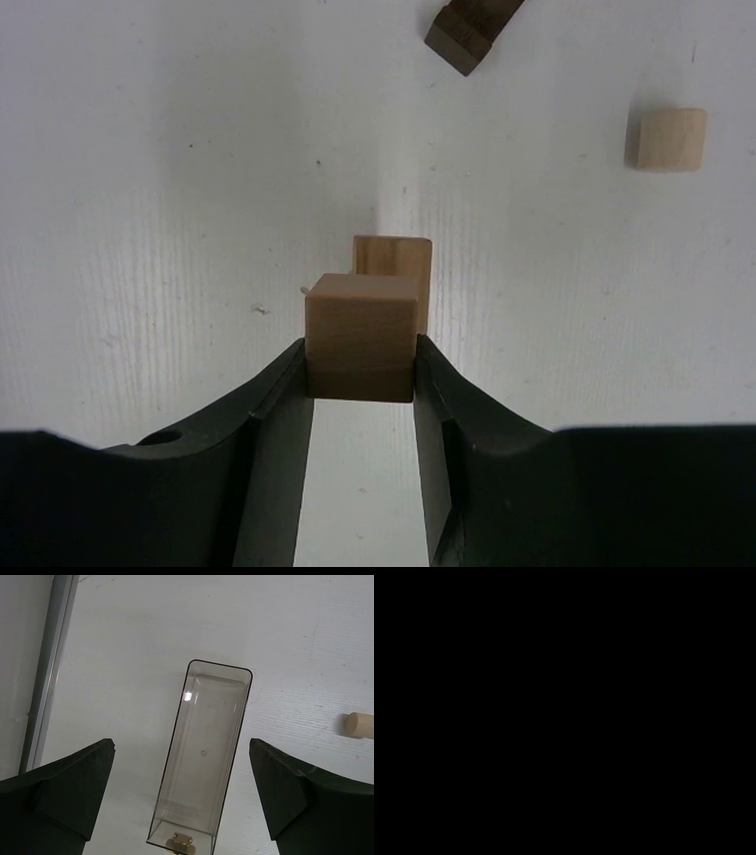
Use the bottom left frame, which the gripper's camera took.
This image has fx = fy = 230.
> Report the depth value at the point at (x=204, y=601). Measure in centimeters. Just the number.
34.0
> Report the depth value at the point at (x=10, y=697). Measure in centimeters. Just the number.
39.0
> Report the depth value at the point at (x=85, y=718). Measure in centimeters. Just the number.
35.6
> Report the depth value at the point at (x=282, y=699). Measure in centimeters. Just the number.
31.6
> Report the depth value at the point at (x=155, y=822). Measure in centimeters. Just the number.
31.0
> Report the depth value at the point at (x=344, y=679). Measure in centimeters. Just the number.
30.6
